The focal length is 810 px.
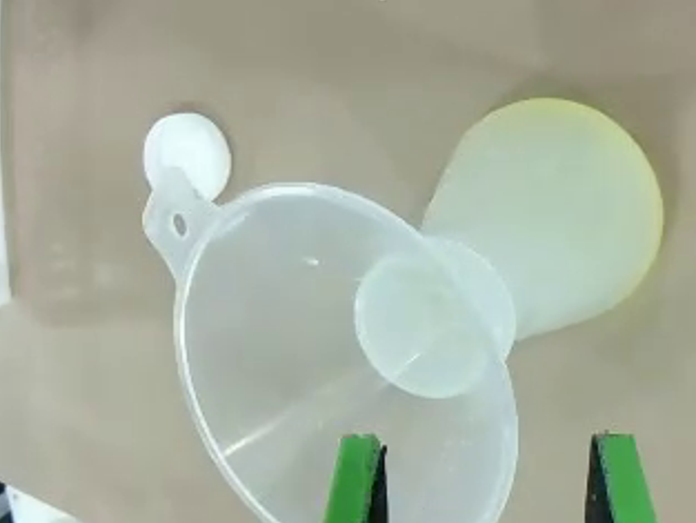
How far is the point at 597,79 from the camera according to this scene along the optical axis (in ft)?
1.119

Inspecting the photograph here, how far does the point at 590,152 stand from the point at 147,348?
1.028ft

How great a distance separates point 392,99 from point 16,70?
0.277 metres

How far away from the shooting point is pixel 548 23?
0.345 meters

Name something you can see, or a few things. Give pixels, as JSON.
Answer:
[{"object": "funnel", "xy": [312, 383]}]

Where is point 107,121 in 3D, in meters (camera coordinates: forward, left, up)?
(0.475, 0.149, 0.085)

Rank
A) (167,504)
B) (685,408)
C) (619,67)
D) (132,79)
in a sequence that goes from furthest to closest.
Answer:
(167,504) > (132,79) > (685,408) > (619,67)

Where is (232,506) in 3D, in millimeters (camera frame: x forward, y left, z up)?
(516, 80, -162)

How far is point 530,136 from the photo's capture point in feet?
1.104

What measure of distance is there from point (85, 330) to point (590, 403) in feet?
1.112

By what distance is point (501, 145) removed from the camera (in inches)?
13.33

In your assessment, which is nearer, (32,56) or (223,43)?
(223,43)

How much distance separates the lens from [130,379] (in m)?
0.526

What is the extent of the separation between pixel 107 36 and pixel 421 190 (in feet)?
0.717

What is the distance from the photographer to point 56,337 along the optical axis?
550mm

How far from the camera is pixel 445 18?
0.366 meters

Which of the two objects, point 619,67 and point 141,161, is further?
point 141,161

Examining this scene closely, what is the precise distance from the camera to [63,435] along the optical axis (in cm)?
58.0
